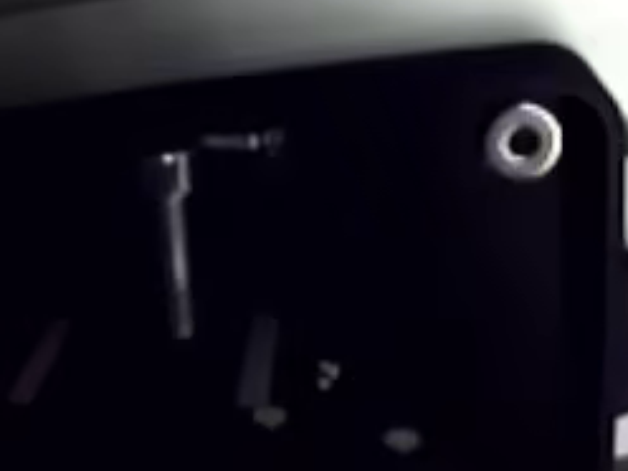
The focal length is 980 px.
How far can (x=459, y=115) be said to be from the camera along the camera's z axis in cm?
20.2

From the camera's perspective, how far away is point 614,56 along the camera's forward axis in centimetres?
19.9

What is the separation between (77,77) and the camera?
8.01 inches

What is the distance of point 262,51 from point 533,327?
91mm

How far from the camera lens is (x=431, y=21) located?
197 mm

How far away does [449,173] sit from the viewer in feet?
0.684

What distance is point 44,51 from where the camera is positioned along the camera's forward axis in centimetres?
20.1

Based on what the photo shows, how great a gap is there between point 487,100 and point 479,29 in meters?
0.015

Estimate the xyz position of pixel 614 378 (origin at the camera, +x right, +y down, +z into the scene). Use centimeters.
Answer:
(7.1, 3.4, 22.1)

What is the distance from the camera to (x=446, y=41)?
0.651 ft

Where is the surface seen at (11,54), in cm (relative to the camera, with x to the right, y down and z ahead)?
(-6.6, -3.9, 20.1)

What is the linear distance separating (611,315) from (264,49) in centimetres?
9.6

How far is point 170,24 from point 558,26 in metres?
0.081

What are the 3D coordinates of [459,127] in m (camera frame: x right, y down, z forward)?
(0.031, -0.023, 0.204)

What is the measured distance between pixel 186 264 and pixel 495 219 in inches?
2.70

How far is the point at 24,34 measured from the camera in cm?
19.9

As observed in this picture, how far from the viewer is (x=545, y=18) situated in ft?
0.641

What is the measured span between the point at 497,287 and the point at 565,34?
0.199 ft
